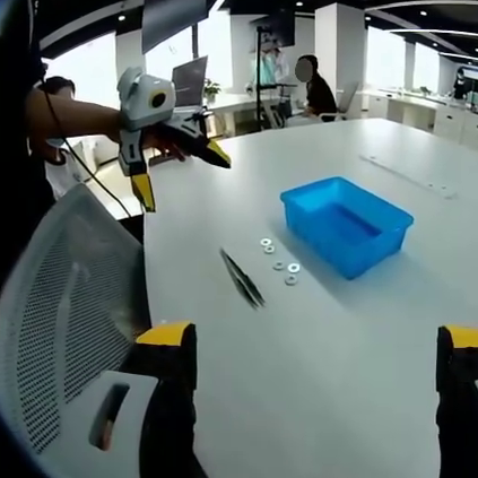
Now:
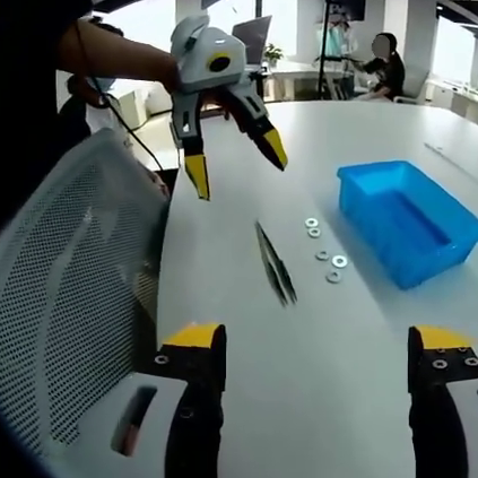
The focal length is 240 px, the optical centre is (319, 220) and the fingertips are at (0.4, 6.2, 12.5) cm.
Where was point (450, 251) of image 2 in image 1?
[383, 241]
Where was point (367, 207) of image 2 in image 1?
[310, 221]
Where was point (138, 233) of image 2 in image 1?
[121, 275]
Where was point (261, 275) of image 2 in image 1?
[232, 290]
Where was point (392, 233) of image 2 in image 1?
[333, 237]
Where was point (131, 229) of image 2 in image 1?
[115, 273]
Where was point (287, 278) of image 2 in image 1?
[254, 288]
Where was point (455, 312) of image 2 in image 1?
[400, 290]
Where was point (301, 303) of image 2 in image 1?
[269, 305]
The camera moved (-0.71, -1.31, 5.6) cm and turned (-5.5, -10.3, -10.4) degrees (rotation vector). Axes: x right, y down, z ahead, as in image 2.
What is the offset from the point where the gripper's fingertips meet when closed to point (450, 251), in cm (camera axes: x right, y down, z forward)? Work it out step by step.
In image 1: (383, 241)
Lens distortion: too large to triangulate
Depth by eye ≈ 20.3 cm
Right of the camera ≈ 12.5 cm
Down from the camera ≈ 2.9 cm
Offset = (right, down, depth) - fingertips = (12.5, 2.9, 20.3) - (0.4, 6.2, 12.5) = (12.1, -3.3, 7.8) cm
Is that point where the fingertips would close? no
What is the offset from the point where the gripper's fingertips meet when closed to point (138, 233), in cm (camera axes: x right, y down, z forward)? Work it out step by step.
In image 1: (121, 275)
Lens distortion: too large to triangulate
Depth by eye ≈ 24.1 cm
Right of the camera ≈ -23.0 cm
Down from the camera ≈ 1.6 cm
Offset = (right, down, depth) - fingertips = (-23.0, 1.6, 24.1) - (0.4, 6.2, 12.5) = (-23.4, -4.6, 11.6) cm
Is that point where the fingertips would close? no
